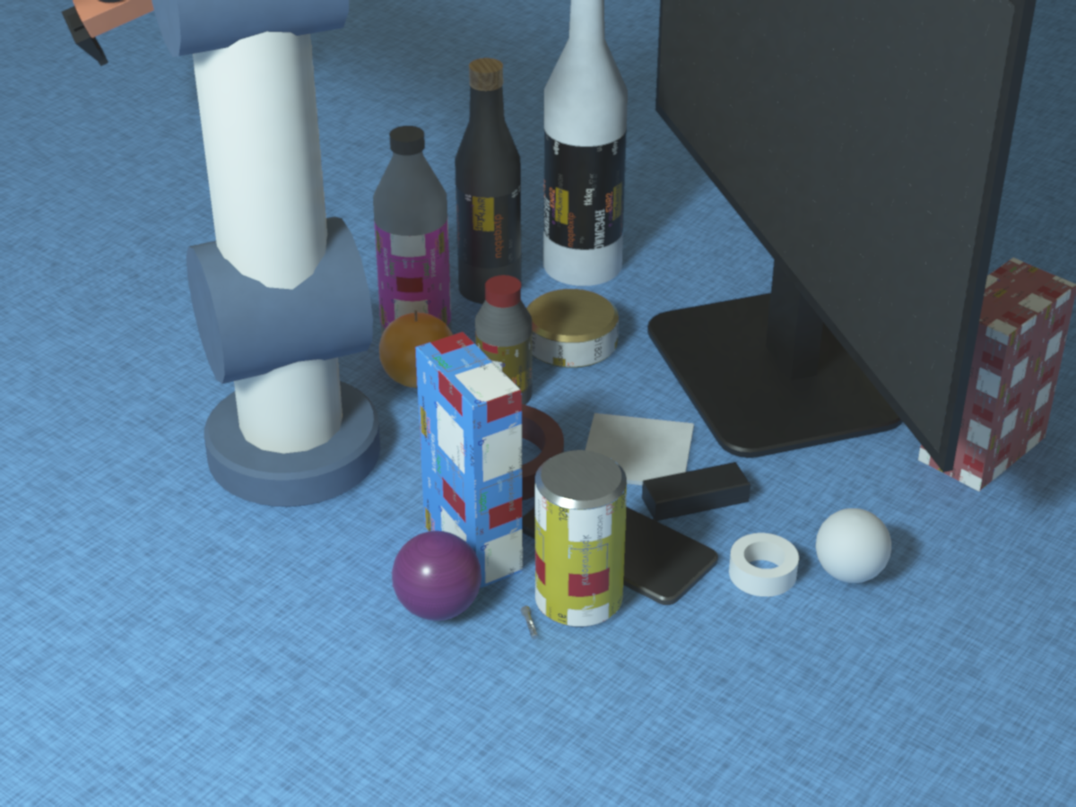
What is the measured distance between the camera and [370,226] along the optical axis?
180.2 centimetres

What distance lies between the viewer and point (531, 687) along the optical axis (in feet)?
4.224

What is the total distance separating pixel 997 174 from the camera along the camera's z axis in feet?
3.793

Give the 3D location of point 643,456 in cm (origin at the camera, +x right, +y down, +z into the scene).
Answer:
(8.8, 4.4, 149.6)

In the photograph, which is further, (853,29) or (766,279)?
(766,279)

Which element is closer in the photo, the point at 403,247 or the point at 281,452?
the point at 281,452

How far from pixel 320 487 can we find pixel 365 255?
383mm

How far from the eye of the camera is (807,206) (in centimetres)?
144.7

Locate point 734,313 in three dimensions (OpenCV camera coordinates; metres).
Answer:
(0.182, -0.083, 1.658)

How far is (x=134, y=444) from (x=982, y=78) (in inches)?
30.10

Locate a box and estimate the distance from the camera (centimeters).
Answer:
[1011,371], 140.7 centimeters

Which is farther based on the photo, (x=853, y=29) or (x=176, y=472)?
(x=176, y=472)

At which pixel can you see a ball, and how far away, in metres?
(436,576), 1.300 metres

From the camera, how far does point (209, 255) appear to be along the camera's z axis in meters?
1.362

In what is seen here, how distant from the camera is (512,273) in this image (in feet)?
5.507

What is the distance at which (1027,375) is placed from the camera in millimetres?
1434

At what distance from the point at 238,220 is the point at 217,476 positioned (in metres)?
0.241

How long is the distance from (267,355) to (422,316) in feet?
0.720

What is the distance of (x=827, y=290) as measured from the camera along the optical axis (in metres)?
1.439
